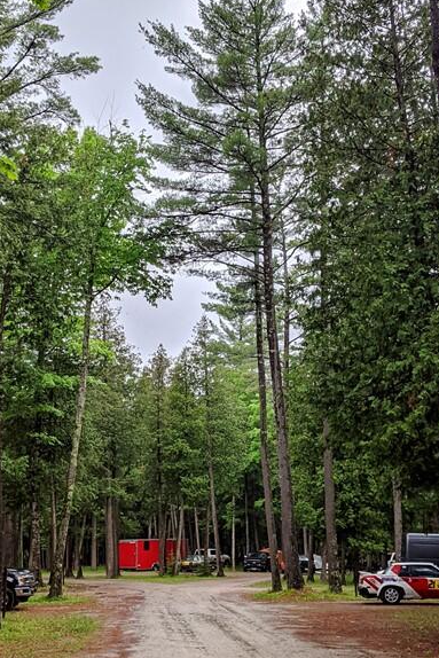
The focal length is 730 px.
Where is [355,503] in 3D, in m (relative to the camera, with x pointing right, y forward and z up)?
(5.99, 31.99, -7.68)

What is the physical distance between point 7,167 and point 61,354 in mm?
18321

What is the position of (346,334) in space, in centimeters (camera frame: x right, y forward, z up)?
(230, 1332, -10)

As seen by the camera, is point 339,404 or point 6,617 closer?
point 339,404

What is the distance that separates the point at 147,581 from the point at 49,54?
95.8 feet

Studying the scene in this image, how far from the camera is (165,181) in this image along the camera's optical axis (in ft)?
78.6

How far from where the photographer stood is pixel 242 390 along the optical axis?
2035 inches

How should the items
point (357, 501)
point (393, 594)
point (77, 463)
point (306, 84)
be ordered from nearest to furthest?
point (306, 84) < point (393, 594) < point (77, 463) < point (357, 501)

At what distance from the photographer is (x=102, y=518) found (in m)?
56.4

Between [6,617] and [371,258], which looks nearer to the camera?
[371,258]

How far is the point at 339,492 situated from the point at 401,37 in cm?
2157

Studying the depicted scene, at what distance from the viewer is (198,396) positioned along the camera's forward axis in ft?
138

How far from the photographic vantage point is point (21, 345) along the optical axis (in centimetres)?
2265

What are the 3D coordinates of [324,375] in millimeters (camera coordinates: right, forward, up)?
(2003, 13953, -887)

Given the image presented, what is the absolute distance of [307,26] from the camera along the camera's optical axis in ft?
50.4

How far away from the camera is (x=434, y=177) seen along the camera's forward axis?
13520mm

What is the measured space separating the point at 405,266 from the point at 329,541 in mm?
15726

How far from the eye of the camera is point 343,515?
105 feet

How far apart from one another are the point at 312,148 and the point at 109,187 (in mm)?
10608

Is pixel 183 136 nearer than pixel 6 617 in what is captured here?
No

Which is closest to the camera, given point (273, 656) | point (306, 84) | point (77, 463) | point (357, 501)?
point (273, 656)

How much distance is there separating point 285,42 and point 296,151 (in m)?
3.27

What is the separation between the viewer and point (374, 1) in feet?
46.3
